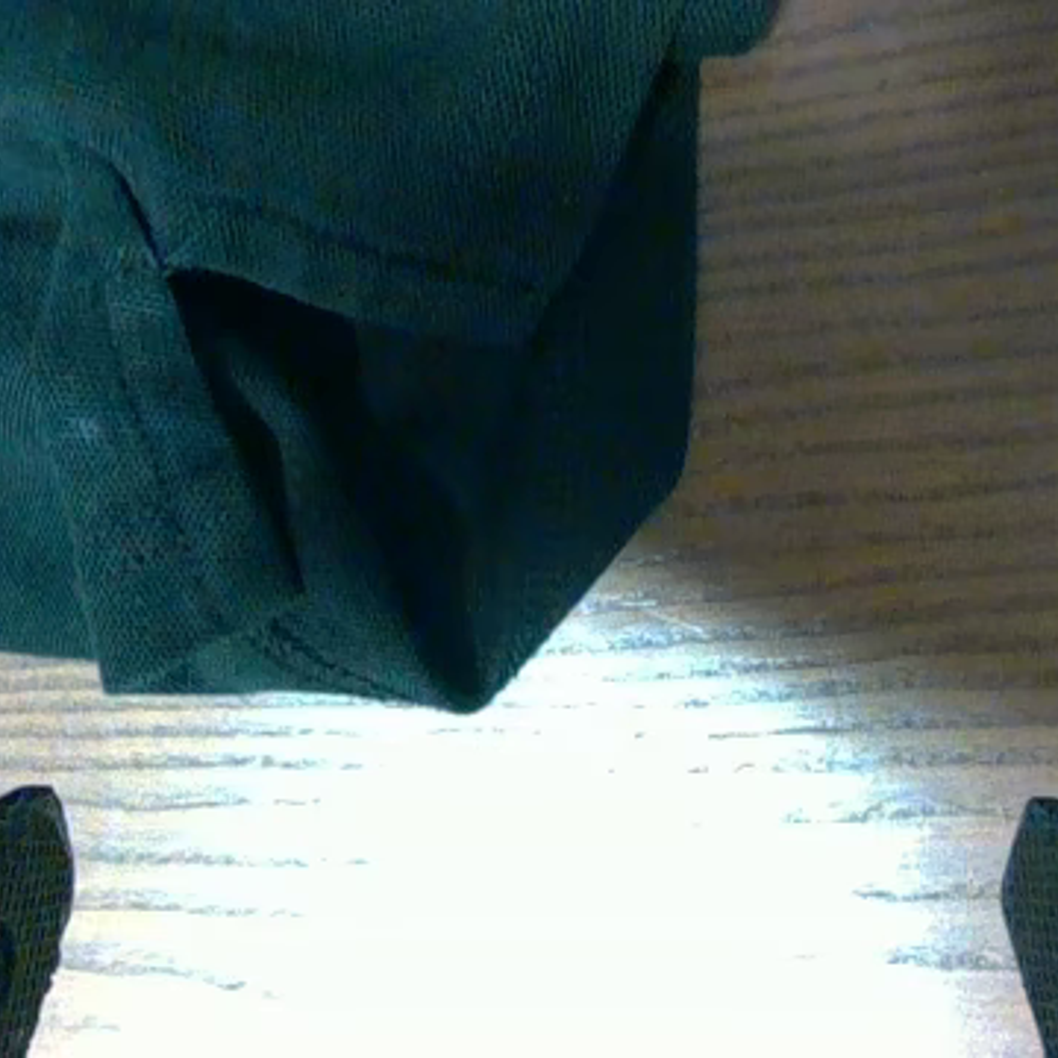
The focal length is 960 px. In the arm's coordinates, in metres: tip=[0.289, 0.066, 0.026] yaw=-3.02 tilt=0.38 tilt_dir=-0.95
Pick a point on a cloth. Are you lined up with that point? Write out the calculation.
Cloth: at (148, 307)
Going straight down, the gripper lands at: (587, 748)
Error right in the picture ≈ -0.052 m
Error up in the picture ≈ 0.059 m
Picture right, in the arm's axes = (cos(yaw), sin(yaw)) = (cos(-3.02), sin(-3.02)) = (-0.993, -0.121)
Picture up, in the arm's axes = (-sin(yaw), cos(yaw)) = (0.121, -0.993)
Move = error right * picture right + error up * picture up = -0.052 * (-0.993, -0.121) + 0.059 * (0.121, -0.993) = (0.059, -0.052) m
Target = tip + move = (0.289, 0.066) + (0.059, -0.052) = (0.348, 0.014) m
Length of the move = sqrt(0.059^2 + (-0.052)^2) = 0.079 m
Lined up (within 0.02 m)? 0.079 >= 0.02, so no
